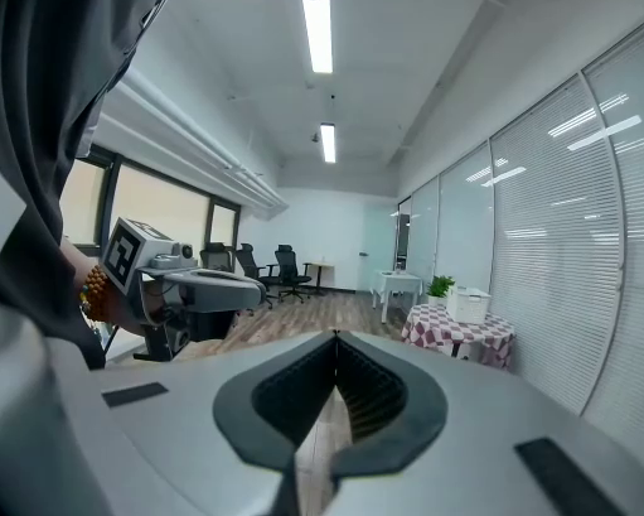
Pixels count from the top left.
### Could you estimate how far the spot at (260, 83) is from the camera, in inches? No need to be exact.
81

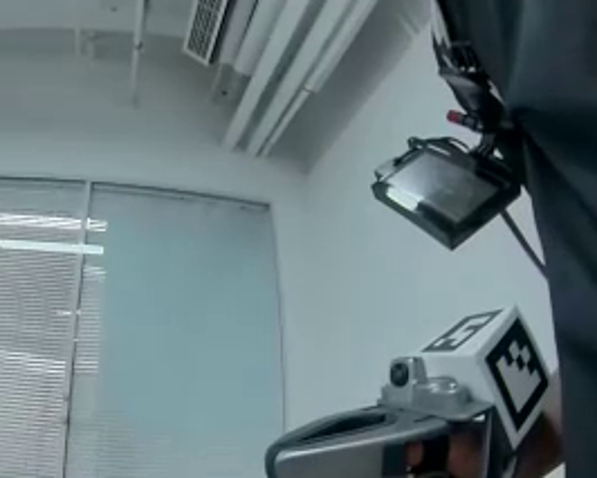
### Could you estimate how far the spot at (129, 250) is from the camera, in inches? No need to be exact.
66

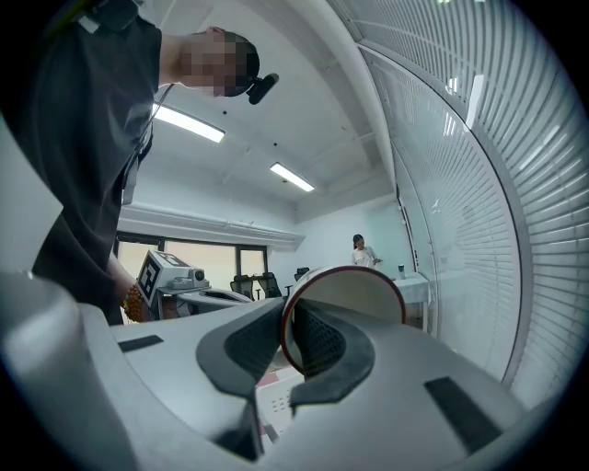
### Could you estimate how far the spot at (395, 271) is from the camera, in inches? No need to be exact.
107

